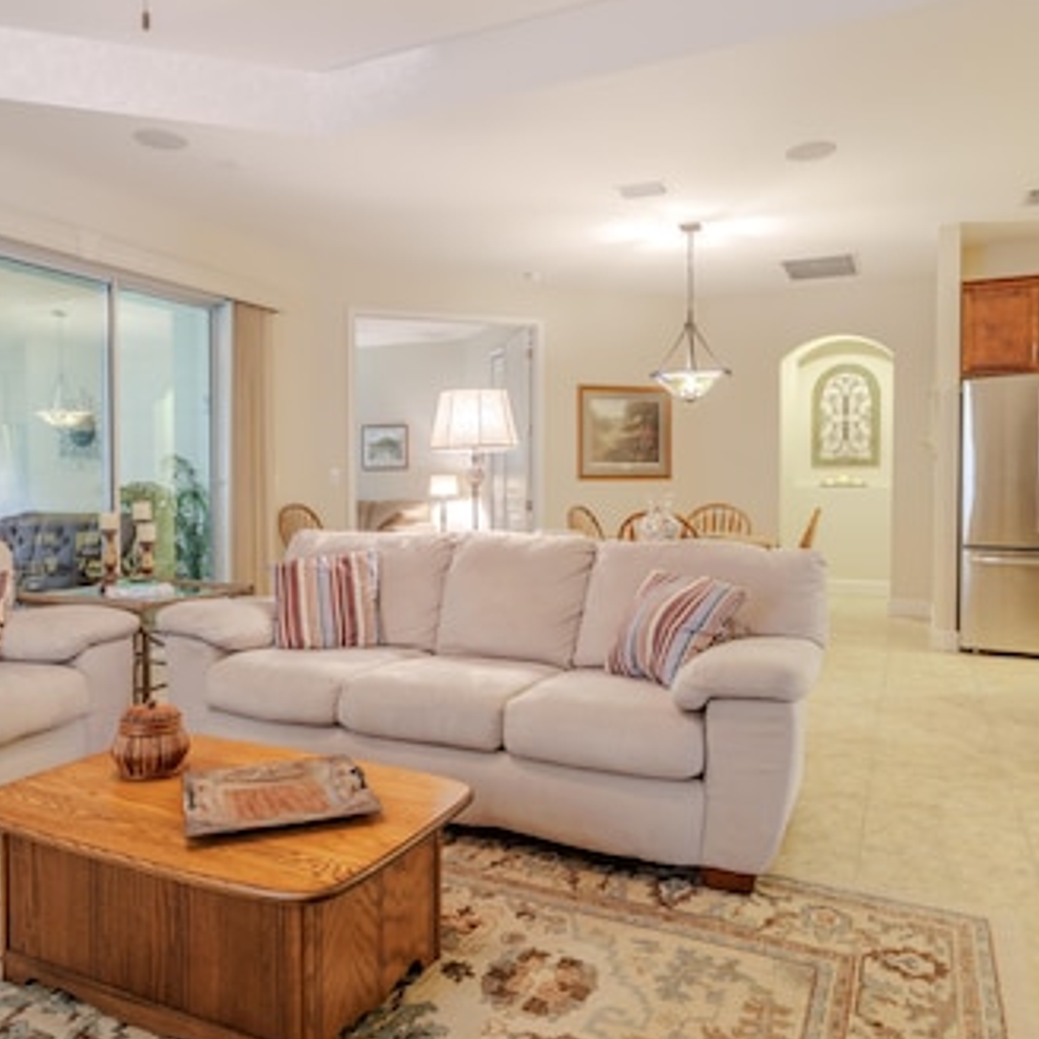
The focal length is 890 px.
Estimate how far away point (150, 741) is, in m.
2.066
